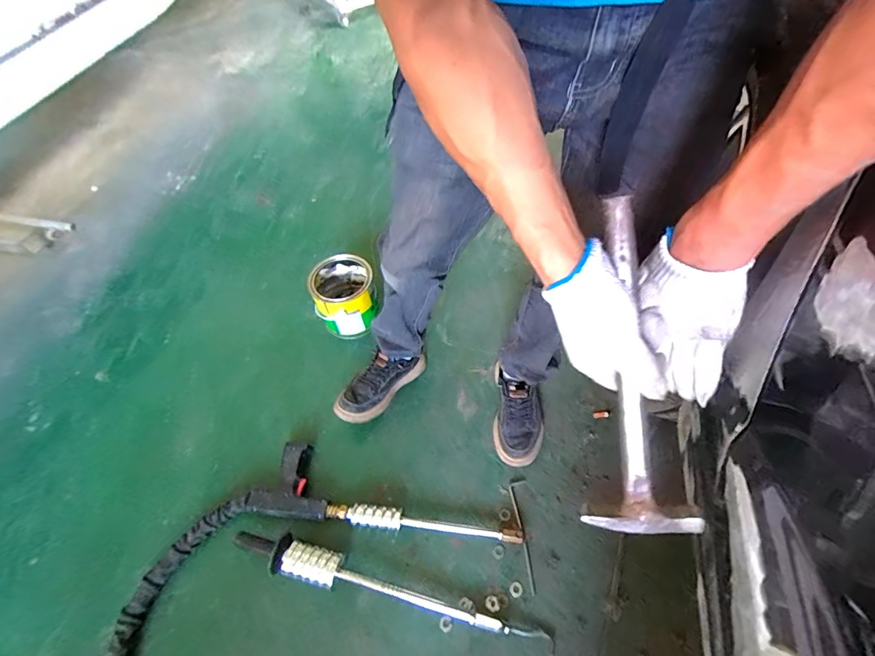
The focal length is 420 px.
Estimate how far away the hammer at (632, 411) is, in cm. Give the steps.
Opposite edges: (602, 199), (679, 533)
True span parallel to the image plane: about 29.9 cm
Span in the image = sqrt((679 - 602)^2 + (533 - 199)^2) = 343 px
Distance = focal length * true span / span in the image = 420 * 29.9 / 343 = 36.6 cm
